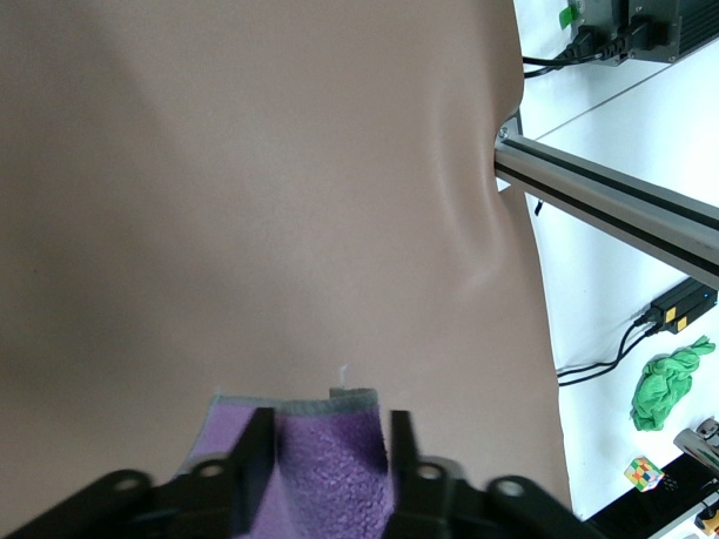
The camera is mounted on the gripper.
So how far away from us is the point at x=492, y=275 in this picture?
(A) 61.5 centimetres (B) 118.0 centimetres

(A)

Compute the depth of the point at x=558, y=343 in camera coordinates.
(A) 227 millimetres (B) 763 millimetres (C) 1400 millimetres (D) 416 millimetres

(B)

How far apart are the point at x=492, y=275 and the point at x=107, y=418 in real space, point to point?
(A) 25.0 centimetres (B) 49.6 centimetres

(B)

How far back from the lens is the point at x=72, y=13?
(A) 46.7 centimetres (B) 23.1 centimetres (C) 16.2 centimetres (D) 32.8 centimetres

(D)

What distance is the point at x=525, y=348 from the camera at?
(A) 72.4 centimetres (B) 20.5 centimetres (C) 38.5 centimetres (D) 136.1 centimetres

(A)

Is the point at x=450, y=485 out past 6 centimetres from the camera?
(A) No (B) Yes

(B)

